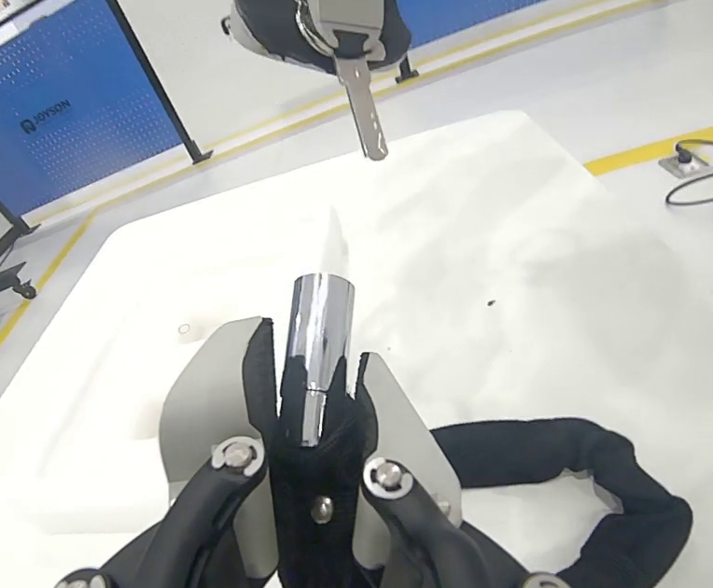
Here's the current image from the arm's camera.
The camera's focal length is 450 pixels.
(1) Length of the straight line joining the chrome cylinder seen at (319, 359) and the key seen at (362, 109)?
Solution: 8.0cm.
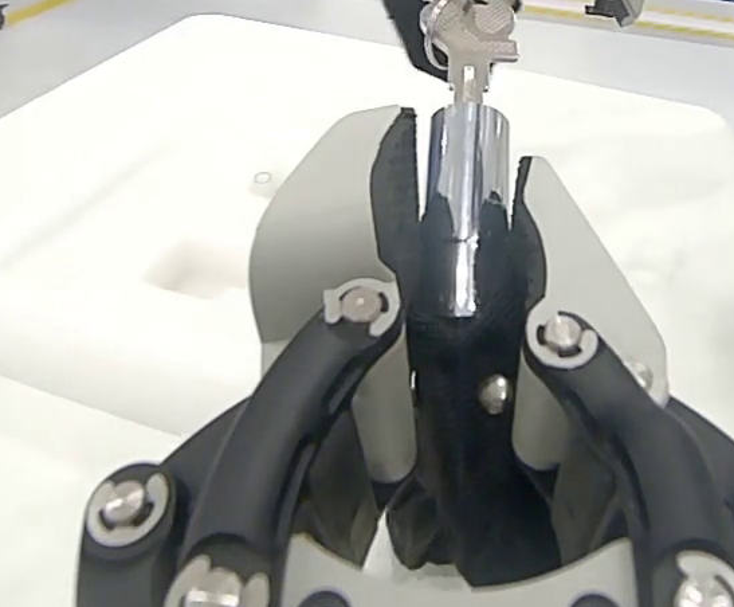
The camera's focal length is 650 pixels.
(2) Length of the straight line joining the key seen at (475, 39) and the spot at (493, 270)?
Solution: 5.4cm.
